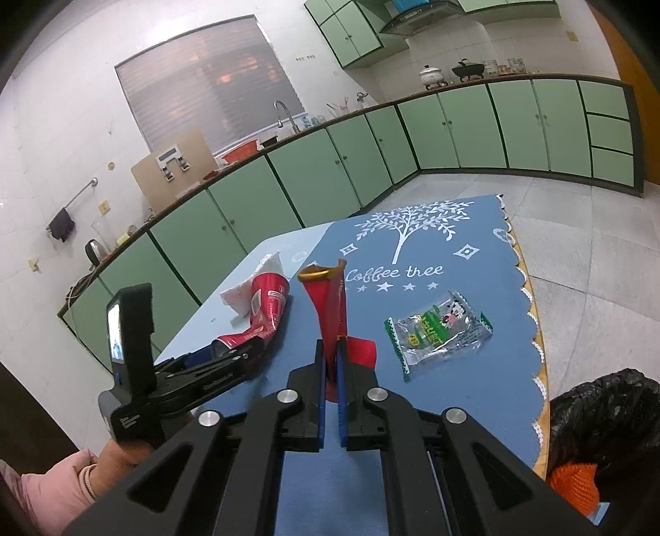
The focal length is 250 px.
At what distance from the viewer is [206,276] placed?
57.08 inches

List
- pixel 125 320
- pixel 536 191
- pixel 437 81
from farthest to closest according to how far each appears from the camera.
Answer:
1. pixel 437 81
2. pixel 536 191
3. pixel 125 320

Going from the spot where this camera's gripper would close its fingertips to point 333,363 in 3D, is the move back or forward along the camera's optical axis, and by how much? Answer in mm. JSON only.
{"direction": "back", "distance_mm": 23}

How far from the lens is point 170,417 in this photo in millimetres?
134

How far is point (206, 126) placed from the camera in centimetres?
159.6

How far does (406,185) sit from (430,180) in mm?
235

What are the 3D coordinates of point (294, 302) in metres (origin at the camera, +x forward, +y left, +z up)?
(0.347, 0.050, -0.029)

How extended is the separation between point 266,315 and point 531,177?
2.048 m

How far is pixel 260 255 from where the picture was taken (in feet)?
1.876

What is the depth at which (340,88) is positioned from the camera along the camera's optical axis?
6.878ft

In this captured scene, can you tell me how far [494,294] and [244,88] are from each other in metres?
2.402

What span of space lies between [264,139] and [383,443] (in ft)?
5.899

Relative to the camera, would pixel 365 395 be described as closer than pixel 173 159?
Yes

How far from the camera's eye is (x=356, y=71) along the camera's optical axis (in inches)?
83.70

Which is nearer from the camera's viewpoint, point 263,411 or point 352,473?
point 263,411

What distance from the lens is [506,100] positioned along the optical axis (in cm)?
109.6

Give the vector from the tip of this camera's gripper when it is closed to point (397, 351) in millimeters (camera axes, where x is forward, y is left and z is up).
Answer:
(80, -57, -25)

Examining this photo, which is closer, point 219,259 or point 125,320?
point 125,320

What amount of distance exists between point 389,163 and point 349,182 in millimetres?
506

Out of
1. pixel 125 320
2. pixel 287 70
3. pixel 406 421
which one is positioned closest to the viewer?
pixel 406 421

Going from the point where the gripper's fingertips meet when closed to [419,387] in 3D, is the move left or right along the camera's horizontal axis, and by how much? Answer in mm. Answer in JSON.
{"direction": "right", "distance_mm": 68}

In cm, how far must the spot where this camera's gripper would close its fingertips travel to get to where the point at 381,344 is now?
11.0

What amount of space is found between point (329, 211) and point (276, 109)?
106.9 cm

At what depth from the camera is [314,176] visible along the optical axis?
1.657m

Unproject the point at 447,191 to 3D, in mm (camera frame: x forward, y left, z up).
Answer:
(1684, -884, 679)

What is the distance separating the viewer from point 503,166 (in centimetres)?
149.8

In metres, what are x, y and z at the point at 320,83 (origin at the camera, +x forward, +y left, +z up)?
(1.979, 0.100, 1.988)
